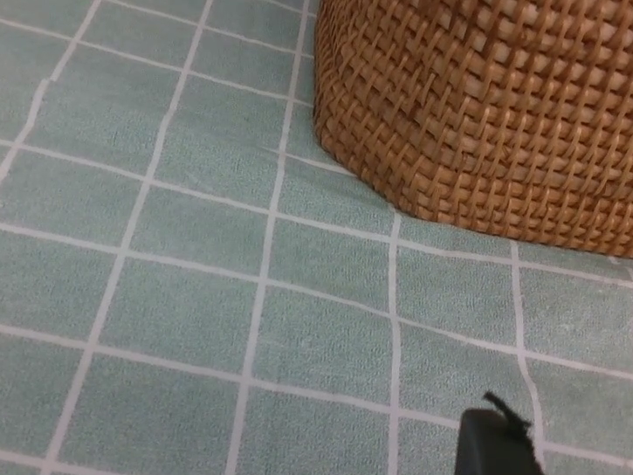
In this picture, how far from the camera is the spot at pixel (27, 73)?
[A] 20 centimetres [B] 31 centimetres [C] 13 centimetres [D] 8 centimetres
B
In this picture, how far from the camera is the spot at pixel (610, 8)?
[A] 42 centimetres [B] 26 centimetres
B
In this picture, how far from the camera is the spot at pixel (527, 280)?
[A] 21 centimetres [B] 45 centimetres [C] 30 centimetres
C
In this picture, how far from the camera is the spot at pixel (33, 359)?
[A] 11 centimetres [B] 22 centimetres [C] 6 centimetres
B
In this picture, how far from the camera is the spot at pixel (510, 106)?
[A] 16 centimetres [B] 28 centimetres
B
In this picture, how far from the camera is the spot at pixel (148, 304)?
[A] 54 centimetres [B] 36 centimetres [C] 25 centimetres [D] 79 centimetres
C
